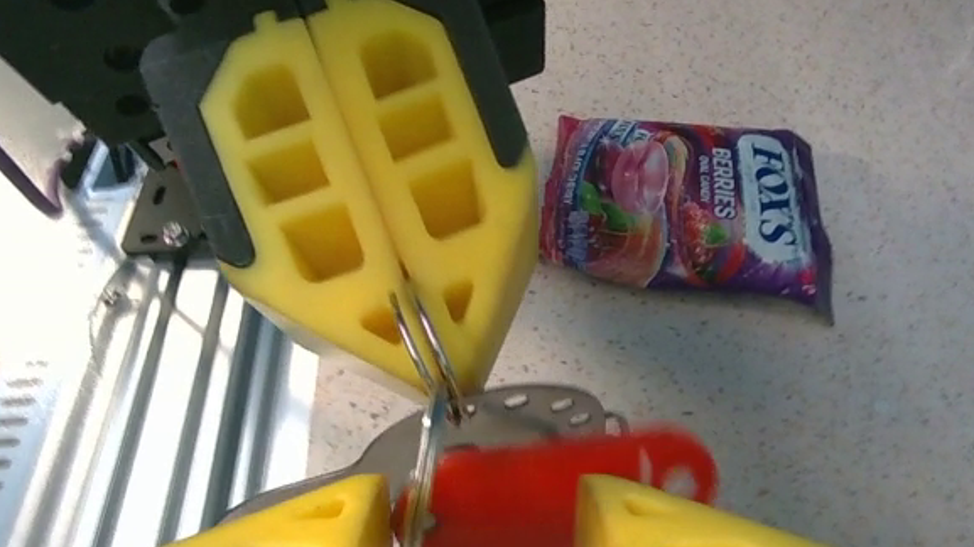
Relative to the gripper, how far over to the left or right is the snack packet at column 657, row 205, in cm? Number only. Use signs: + is right.
+10.1
how far left-right is the red tag at column 502, row 505 relative to the hand
Give it in cm. Number only. Positive means right.
+0.3
